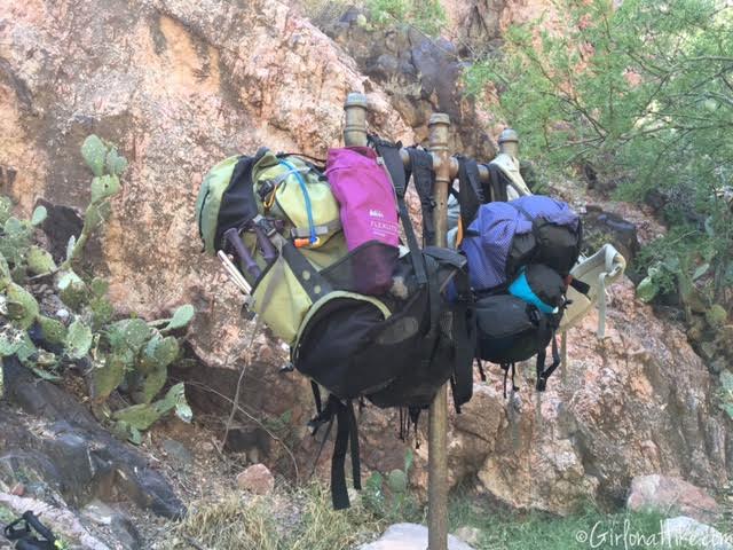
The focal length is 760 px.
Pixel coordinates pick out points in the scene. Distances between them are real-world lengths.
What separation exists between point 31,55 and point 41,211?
5.35ft

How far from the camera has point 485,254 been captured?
2.60 metres

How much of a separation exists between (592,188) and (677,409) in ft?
8.92

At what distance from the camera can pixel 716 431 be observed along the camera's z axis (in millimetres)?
6738

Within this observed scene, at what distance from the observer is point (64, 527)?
325cm

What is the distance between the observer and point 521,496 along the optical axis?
18.0 feet

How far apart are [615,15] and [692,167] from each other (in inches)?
72.5

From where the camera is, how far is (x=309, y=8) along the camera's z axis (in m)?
8.70

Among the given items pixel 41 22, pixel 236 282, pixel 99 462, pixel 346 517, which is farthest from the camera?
pixel 41 22

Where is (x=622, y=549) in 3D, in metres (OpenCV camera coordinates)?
(1.50, 1.61, 4.47)

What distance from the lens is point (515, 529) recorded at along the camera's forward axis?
5.14 metres

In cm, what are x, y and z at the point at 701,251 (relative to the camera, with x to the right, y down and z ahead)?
(317, -22, 721)

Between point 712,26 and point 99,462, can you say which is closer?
point 99,462

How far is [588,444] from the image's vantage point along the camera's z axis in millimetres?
5789

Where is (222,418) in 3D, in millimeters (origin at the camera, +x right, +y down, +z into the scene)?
(-1002, 1002, 5309)

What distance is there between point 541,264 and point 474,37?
7770 mm

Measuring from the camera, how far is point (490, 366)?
19.1 feet

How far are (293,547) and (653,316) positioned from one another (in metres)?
4.37

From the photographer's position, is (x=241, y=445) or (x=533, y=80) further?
(x=533, y=80)

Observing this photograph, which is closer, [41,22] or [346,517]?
[346,517]

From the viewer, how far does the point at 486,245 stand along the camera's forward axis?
258 cm

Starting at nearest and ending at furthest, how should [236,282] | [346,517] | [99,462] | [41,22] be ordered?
[236,282]
[99,462]
[346,517]
[41,22]

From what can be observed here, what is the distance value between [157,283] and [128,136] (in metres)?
1.18
